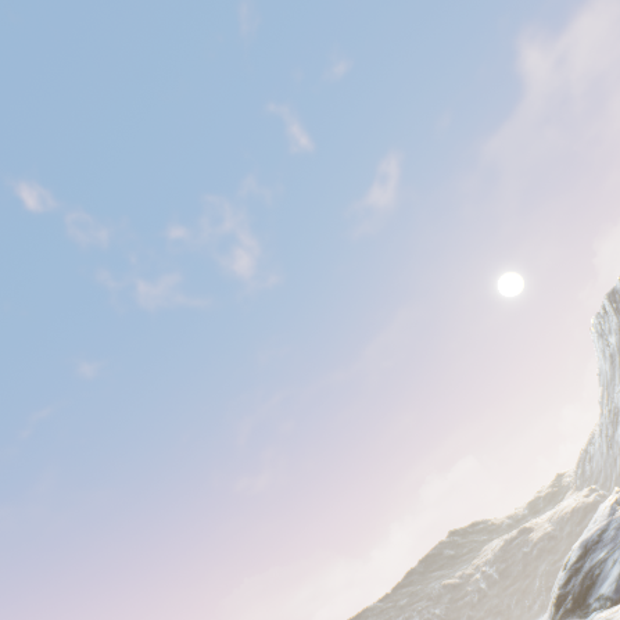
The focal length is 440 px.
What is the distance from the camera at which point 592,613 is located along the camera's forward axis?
73.8ft

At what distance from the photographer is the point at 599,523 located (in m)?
28.6

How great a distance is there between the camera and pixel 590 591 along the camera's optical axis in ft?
85.0

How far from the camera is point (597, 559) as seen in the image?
26.2m

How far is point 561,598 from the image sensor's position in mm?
27971

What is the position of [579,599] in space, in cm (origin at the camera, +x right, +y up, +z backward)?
(1769, -1916, -2648)

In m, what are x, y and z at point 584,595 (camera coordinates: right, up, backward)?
(17.87, -18.69, -26.22)

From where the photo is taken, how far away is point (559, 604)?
28.0m

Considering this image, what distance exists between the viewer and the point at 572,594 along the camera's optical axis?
2695 centimetres

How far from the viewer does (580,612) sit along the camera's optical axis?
25.6 meters

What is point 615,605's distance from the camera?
21677 mm
